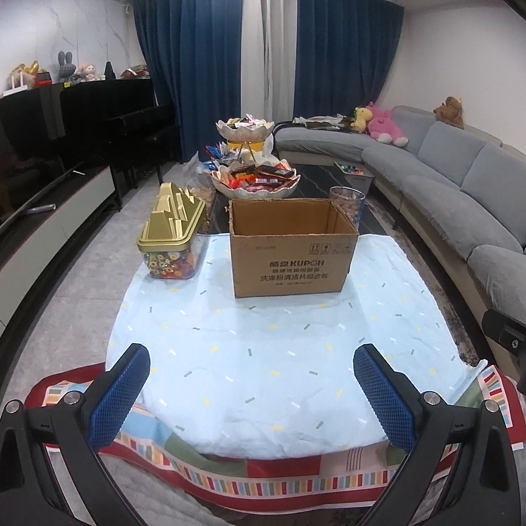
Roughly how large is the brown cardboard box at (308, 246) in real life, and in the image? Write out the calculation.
Real size ≈ 22.7 cm
Edges: (230, 249), (355, 245)
Size in the image = √((355 − 230)² + (249 − 245)²) = 125 px
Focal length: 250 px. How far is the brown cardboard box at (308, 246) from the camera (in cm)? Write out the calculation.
Distance = focal length × real size ÷ size in the image = 250 × 22.7 ÷ 125 = 45.4 cm
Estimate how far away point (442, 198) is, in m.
0.957
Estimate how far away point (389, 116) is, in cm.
204.8
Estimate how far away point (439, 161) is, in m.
1.444
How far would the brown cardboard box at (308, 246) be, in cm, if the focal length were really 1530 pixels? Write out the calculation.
Distance = focal length × real size ÷ size in the image = 1530 × 22.7 ÷ 125 = 277.8 cm
